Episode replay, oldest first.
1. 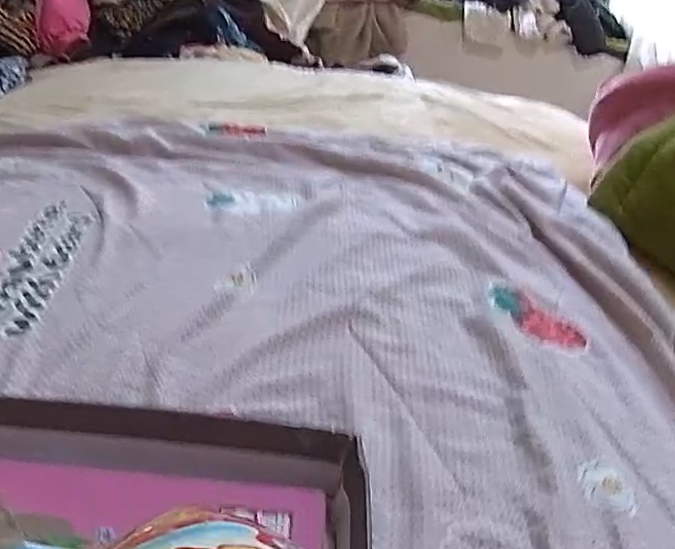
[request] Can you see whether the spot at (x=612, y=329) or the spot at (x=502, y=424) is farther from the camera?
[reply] The spot at (x=612, y=329).
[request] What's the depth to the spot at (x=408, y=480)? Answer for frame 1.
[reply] 28.0 centimetres.
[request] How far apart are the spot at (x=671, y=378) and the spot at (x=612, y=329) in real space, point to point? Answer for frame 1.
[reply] 6.9 centimetres.
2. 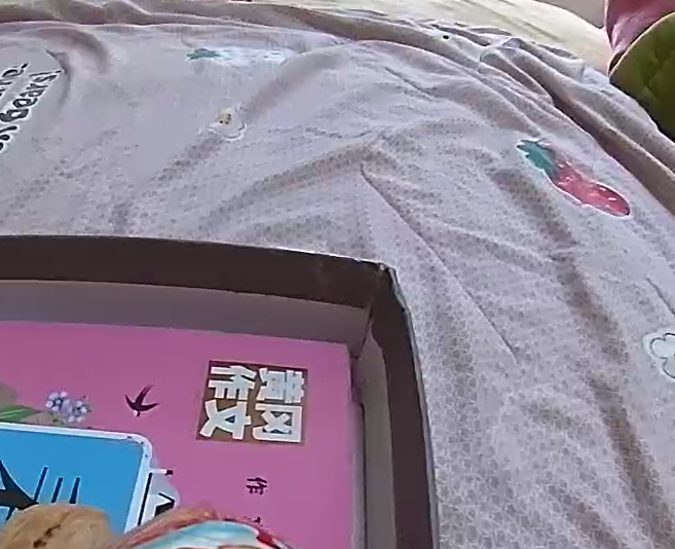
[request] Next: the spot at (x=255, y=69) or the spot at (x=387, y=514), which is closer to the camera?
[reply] The spot at (x=387, y=514).
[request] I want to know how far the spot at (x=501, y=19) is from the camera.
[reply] 95.7 centimetres.
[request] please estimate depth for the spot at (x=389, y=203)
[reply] 30.4 centimetres.
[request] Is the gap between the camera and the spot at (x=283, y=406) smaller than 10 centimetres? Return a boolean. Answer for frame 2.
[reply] False
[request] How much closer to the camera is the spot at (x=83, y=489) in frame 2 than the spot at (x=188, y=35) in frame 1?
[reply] 153.9 centimetres.
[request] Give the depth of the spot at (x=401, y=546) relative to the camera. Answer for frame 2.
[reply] 13.7 centimetres.
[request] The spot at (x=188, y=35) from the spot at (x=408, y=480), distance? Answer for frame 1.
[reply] 167.0 centimetres.
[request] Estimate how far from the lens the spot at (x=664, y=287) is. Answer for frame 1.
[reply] 53.5 centimetres.
